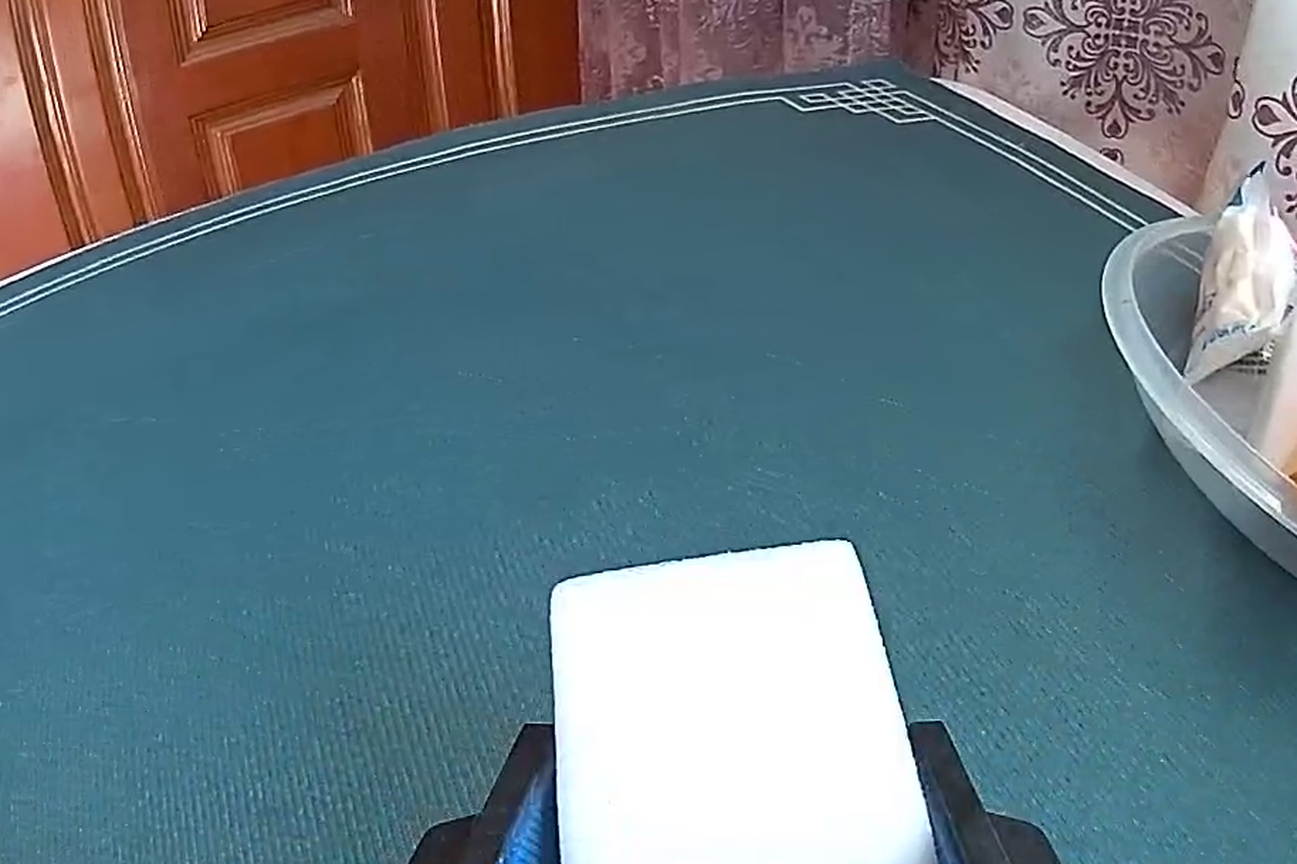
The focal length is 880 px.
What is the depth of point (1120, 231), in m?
0.37
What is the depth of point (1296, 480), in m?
0.19
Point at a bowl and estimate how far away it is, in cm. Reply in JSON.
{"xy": [1155, 273], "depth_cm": 28.3}
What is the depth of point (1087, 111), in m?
0.50
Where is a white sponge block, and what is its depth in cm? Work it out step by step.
Position in the image: (730, 727)
Opposite edges: (556, 772), (904, 730)
Span in the image = √((904 − 556)² + (772 − 730)²) = 351 px
Physical span ≈ 4.4 cm
Distance = focal length × physical span / span in the image = 880 × 4.4 / 351 = 11.0 cm
